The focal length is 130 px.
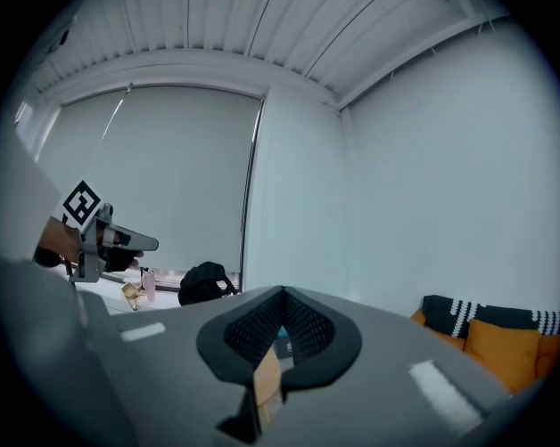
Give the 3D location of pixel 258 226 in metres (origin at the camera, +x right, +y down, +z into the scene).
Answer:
(-0.165, 0.024, 1.013)

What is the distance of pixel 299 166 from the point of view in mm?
1156

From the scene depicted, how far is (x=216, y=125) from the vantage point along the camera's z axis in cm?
107.9

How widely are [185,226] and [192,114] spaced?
43.65 inches

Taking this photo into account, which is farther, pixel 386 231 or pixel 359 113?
pixel 359 113

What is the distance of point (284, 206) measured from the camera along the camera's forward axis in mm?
1095

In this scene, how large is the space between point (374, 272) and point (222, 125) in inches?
79.02

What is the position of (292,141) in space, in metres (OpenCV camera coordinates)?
(0.109, -0.771, 1.137)

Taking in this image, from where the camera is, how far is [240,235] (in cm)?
119.7

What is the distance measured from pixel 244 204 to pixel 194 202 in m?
0.438

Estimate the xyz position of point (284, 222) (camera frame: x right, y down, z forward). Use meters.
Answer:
(0.033, -0.011, 1.091)

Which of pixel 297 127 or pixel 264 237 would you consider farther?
pixel 297 127

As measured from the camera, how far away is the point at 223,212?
113.8 cm

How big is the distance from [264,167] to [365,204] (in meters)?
1.013

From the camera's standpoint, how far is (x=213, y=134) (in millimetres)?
1077

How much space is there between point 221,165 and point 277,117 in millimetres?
706

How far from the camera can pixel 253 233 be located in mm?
999

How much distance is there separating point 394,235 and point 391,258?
7.66 inches

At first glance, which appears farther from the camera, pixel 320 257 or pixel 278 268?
pixel 320 257

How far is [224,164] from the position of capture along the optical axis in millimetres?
1131

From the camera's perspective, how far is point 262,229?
3.362 feet
